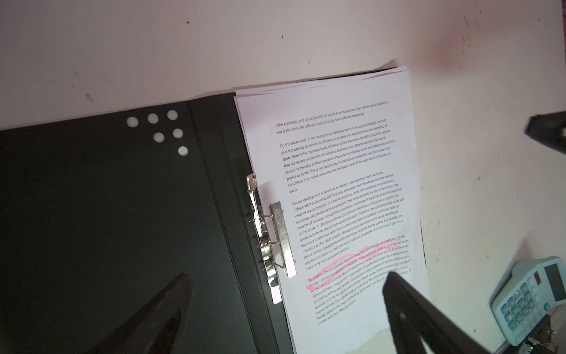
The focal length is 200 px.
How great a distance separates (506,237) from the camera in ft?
1.186

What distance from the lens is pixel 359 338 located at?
0.254 metres

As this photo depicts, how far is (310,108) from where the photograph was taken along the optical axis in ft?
0.697

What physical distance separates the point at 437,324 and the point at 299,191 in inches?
6.09

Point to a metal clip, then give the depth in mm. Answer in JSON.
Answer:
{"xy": [283, 241], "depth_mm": 192}

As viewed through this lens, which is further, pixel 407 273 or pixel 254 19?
pixel 407 273

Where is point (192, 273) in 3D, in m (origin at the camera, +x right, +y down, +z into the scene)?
(-0.084, 0.085, 0.182)

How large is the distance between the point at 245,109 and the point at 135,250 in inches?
5.83

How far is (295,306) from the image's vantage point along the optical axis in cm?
21.9

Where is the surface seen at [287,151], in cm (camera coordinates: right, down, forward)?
(0.3, -2.2, 20.6)

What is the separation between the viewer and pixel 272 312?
21.1cm

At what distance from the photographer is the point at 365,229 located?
0.815 feet

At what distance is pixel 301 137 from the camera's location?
0.211 metres

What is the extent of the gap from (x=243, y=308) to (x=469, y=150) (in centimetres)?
38.7

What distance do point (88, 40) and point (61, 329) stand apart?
208 mm

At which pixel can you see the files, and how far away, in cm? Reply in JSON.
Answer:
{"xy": [337, 184], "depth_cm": 23.0}

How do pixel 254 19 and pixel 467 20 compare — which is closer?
pixel 254 19

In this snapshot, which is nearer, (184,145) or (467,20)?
(184,145)

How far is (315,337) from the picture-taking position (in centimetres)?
23.0
